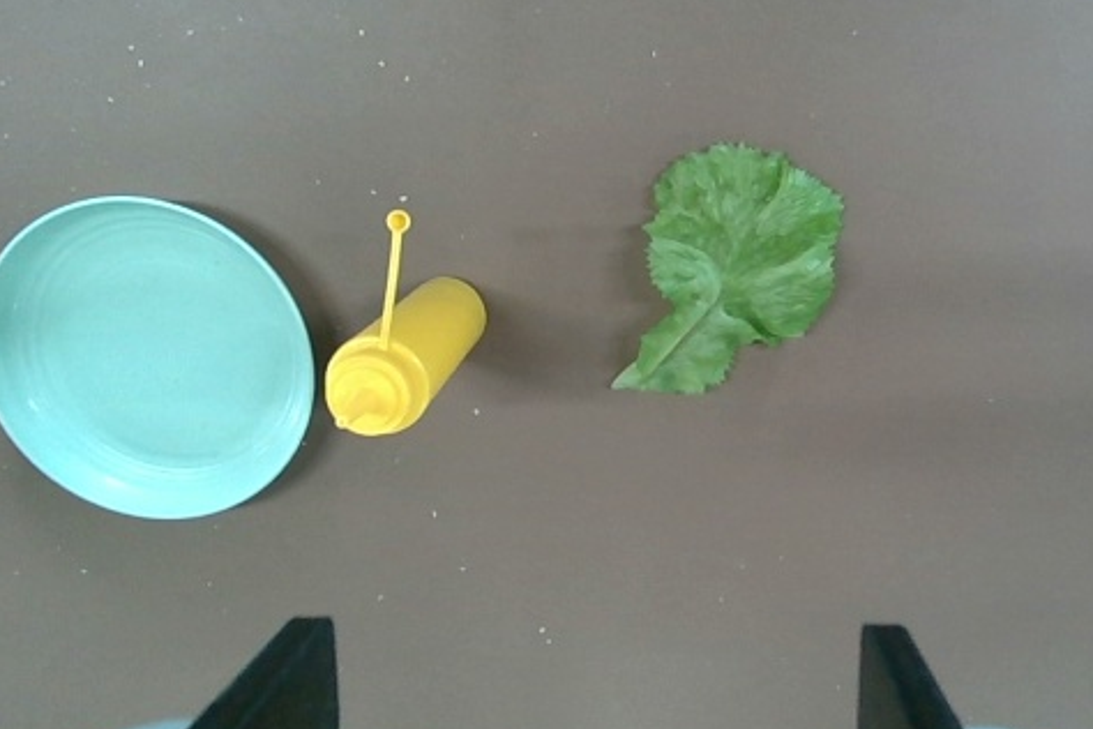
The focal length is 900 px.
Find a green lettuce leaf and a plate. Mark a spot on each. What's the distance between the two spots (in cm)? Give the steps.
Green lettuce leaf: at (743, 229), depth ≈ 52.0 cm
Plate: at (139, 340), depth ≈ 54.0 cm
Gap across the image ≈ 37.2 cm
Depth gap = 54.0 - 52.0 = 2.0 cm
Distance = √(gap across the image² + depth gap²) = √(37.2² + 2.0²) = 37.3 cm
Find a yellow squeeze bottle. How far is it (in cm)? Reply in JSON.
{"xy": [386, 374], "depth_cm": 39.4}
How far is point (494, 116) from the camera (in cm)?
51.4
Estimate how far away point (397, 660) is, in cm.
59.9
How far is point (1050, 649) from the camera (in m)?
0.60
